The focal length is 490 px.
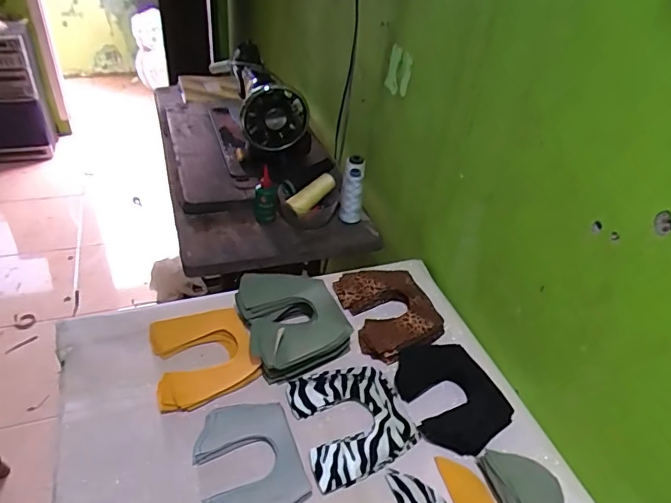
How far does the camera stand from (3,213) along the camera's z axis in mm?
2151

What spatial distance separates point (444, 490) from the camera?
581mm

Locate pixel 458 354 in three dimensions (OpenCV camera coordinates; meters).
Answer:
(0.182, 0.153, 0.721)

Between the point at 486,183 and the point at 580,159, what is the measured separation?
0.531 ft

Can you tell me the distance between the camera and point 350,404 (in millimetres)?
655

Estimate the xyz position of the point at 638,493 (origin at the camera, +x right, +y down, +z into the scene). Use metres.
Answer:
(0.332, 0.265, 0.531)

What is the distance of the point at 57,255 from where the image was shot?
1.873 m

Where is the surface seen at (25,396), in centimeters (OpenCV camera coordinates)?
(-89.2, 41.9, 140.0)

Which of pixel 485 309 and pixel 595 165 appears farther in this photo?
pixel 485 309

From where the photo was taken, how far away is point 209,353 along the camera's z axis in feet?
2.355

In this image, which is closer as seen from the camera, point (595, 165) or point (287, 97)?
point (595, 165)

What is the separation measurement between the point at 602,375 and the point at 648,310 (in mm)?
110

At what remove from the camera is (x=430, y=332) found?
2.492 feet

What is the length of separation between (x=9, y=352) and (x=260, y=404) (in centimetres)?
127.1

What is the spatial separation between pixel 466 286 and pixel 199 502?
1.660ft

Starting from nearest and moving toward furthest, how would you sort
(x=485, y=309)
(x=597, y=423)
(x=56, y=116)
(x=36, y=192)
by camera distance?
(x=597, y=423)
(x=485, y=309)
(x=36, y=192)
(x=56, y=116)

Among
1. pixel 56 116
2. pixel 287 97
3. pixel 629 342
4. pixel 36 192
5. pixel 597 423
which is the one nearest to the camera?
pixel 629 342

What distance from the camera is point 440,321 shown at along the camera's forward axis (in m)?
0.777

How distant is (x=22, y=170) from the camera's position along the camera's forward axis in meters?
2.306

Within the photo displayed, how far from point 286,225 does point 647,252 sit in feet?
2.176

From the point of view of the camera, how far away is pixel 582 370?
593 millimetres

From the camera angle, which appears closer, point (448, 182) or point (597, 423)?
point (597, 423)

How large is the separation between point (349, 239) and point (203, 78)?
86.8 centimetres
